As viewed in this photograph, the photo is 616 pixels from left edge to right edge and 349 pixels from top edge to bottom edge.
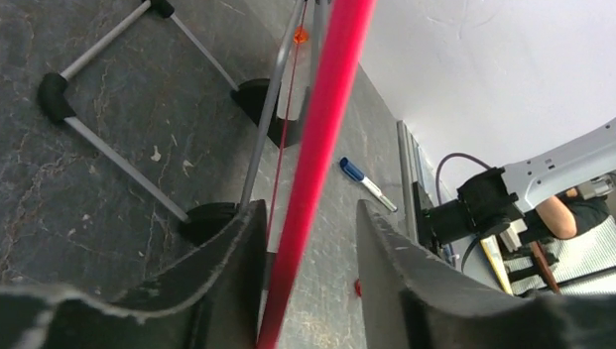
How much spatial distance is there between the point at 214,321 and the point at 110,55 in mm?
234

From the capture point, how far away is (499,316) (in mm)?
41

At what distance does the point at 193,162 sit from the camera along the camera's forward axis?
286 mm

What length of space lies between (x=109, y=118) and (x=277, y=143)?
17.4 cm

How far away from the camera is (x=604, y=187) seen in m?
1.12

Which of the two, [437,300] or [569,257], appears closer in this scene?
[437,300]

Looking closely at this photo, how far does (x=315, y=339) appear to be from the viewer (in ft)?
1.05

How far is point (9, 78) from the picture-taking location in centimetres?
19.8

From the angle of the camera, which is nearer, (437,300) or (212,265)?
(437,300)

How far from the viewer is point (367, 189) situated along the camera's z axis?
554 mm

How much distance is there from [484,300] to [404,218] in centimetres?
59.1

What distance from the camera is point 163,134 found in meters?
0.27

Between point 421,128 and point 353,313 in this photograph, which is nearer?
point 353,313

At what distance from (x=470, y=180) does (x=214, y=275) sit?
645mm

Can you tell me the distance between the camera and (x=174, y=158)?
0.27 metres

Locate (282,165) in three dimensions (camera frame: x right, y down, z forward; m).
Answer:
(-0.023, -0.009, 0.386)

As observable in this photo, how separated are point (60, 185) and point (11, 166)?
0.071 feet

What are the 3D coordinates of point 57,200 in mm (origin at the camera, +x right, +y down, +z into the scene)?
(-113, 12, 195)

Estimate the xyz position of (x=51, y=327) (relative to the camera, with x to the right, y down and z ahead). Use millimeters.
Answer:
(-21, 12, 36)

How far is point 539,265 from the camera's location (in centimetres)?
344.0

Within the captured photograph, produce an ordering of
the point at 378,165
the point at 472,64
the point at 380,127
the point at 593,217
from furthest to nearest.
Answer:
the point at 593,217 → the point at 472,64 → the point at 380,127 → the point at 378,165

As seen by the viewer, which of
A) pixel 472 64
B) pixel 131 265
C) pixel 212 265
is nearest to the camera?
pixel 212 265

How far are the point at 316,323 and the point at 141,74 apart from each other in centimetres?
21.8
